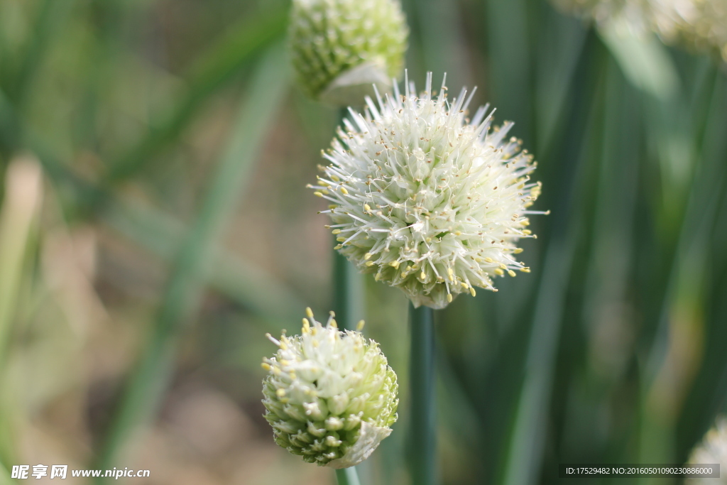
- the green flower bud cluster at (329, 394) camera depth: 151 millimeters.
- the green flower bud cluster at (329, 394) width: 29 millimeters.
